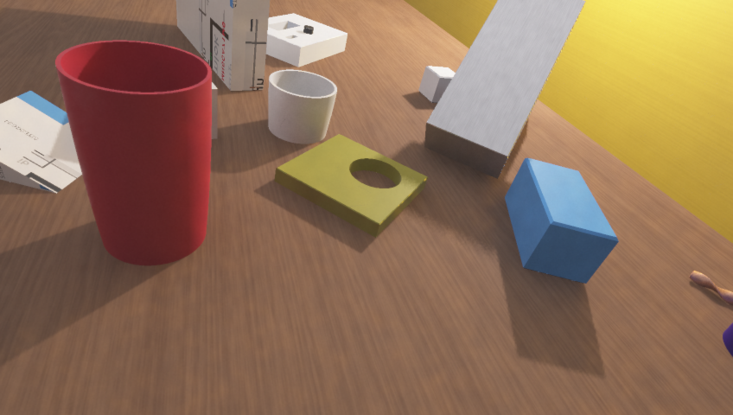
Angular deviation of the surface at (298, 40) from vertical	87°
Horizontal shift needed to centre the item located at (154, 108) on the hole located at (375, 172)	13cm
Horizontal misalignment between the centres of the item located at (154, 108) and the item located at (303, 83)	14cm
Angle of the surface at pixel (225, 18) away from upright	0°
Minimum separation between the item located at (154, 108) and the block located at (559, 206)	17cm
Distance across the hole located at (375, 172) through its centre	4cm
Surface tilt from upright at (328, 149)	90°
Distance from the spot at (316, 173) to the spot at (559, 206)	14cm
